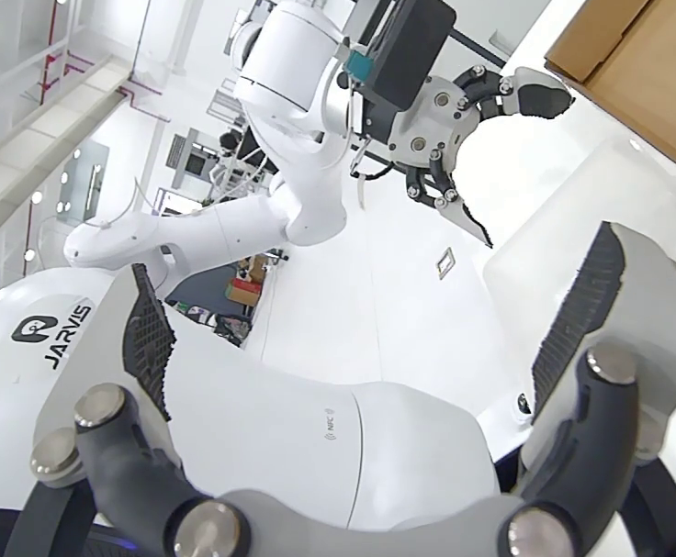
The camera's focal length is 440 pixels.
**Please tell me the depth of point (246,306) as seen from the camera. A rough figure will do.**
Looking through the camera, point (246,306) is about 612 centimeters away.

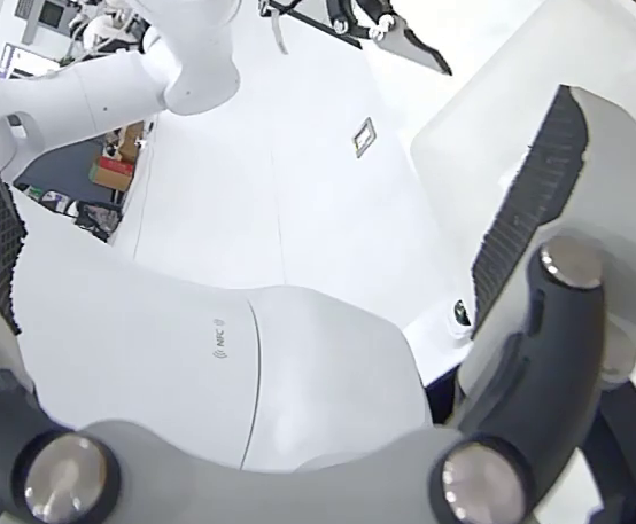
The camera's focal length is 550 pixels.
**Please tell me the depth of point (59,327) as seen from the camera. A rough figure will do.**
Looking through the camera, point (59,327) is about 44 centimeters away.

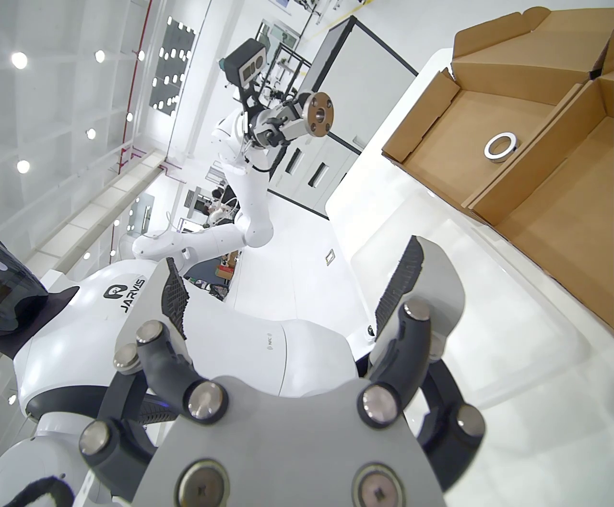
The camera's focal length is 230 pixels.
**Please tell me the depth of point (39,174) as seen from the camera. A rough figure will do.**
Looking through the camera, point (39,174) is about 379 centimeters away.

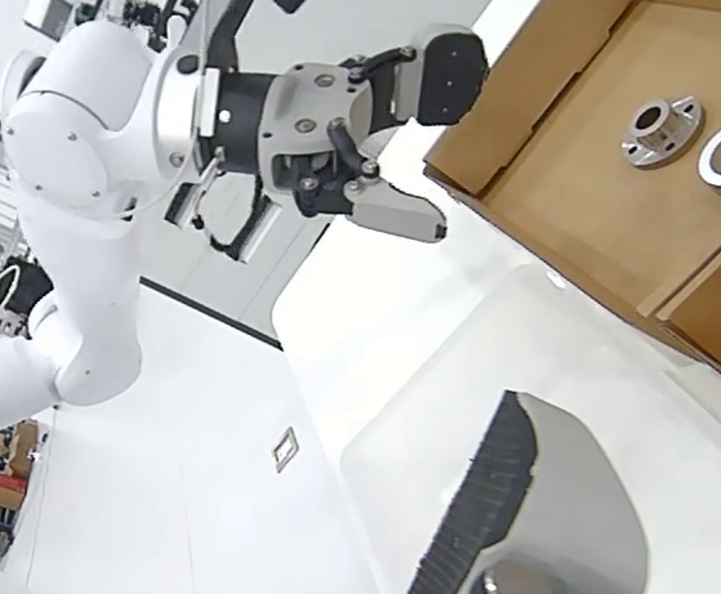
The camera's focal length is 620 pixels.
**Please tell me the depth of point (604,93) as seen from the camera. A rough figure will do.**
Looking through the camera, point (604,93) is about 62 centimeters away.

